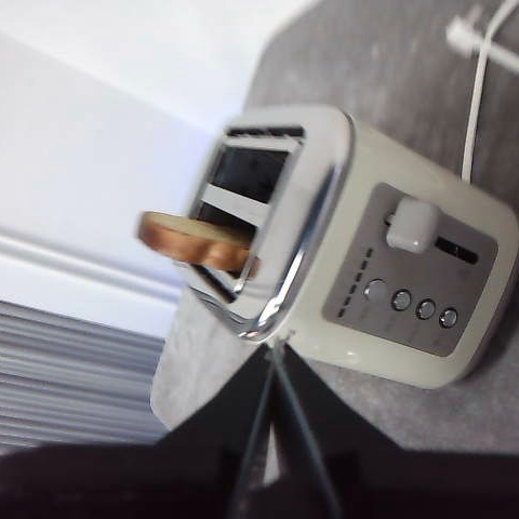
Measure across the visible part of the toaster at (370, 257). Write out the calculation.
True size: about 26.4 cm
Edges: (197, 186), (502, 311)
Apparent size = sqrt((502 - 197)^2 + (311 - 186)^2) = 330 px
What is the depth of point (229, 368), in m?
0.69
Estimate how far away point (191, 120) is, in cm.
148.3
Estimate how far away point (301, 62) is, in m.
0.80
